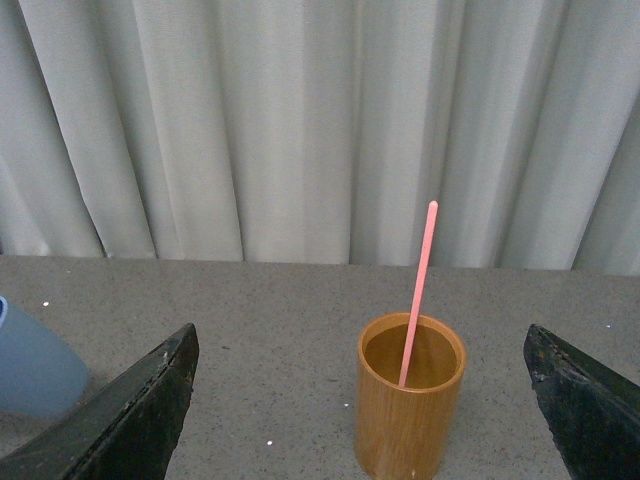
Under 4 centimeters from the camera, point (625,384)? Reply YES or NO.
NO
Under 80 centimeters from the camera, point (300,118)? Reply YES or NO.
YES
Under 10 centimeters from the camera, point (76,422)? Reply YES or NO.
YES
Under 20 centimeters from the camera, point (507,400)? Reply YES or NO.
NO
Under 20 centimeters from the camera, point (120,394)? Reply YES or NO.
YES
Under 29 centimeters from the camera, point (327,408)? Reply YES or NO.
NO
